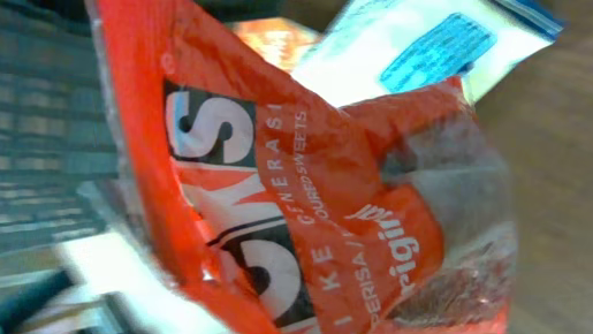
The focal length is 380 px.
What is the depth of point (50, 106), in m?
0.373
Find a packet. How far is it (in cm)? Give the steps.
Pixel: (398, 44)
Opposite edges: (308, 52), (533, 52)
Size in the image = 533 - 308 = 225 px
Actual size ≈ 13.3 cm
Depth = focal length · actual size / size in the image = 380 · 13.3 / 225 = 22.5 cm
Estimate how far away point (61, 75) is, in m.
0.369
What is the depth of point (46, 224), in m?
0.436
